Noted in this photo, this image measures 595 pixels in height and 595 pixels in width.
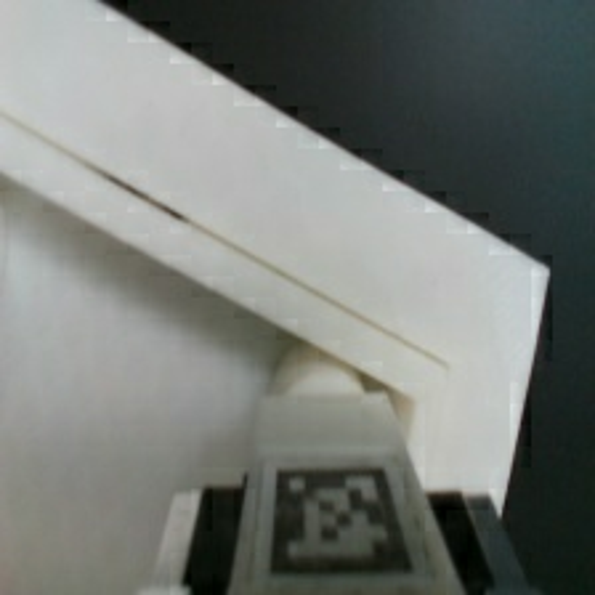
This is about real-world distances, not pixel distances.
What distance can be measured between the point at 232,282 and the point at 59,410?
65 millimetres

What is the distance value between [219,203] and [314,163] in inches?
0.90

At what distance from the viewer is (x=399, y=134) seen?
12.6cm

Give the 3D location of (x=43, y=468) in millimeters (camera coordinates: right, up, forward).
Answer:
(-78, -30, 127)

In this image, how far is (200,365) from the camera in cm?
12.5

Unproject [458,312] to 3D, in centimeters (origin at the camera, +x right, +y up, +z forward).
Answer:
(3.8, -0.3, 10.1)

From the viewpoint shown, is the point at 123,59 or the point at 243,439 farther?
the point at 243,439

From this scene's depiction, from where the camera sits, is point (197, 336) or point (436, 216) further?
point (197, 336)

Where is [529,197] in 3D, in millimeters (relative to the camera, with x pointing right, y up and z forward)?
(70, 16, 129)

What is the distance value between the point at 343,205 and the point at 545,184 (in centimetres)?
7.2

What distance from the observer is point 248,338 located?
0.125 m

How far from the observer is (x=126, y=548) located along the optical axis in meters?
0.130

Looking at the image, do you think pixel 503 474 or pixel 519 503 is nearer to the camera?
pixel 503 474

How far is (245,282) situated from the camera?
98 mm

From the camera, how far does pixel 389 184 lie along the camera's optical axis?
0.098m

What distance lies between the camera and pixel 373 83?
125mm

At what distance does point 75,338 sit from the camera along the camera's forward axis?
4.87 inches

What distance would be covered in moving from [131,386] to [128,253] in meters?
0.022

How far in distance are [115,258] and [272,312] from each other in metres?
0.053

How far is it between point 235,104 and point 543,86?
93 millimetres

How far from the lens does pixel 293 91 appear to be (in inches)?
4.88
